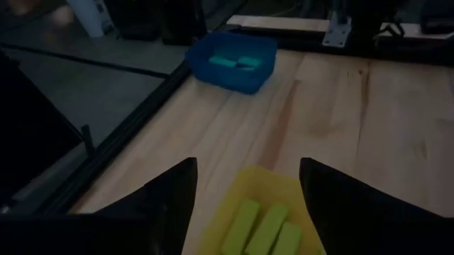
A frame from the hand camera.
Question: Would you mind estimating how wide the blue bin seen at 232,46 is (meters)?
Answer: 0.198 metres

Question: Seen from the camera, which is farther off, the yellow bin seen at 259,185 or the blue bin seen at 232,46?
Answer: the blue bin

